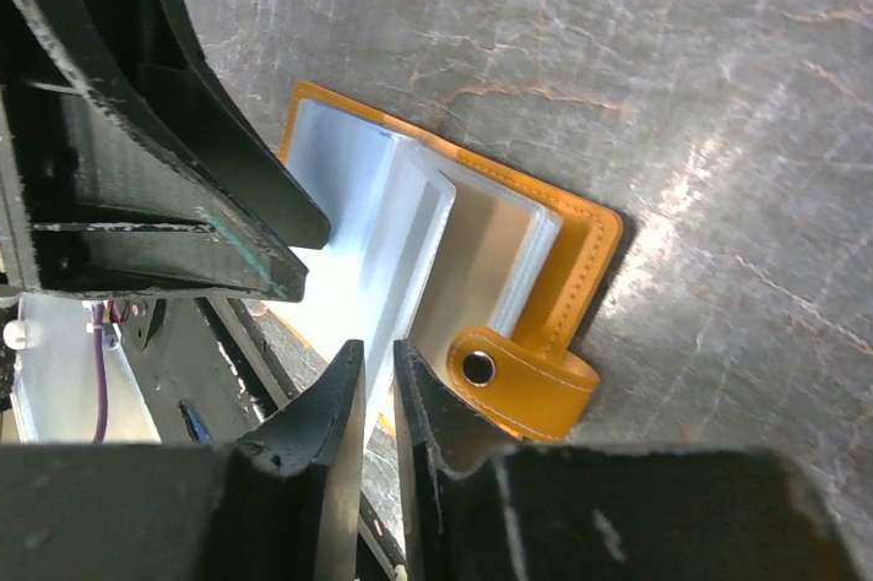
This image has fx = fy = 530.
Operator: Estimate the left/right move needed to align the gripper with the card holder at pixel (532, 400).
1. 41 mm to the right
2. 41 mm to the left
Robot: 1. 41 mm to the right
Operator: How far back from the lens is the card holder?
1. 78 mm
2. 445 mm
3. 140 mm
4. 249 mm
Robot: 3. 140 mm
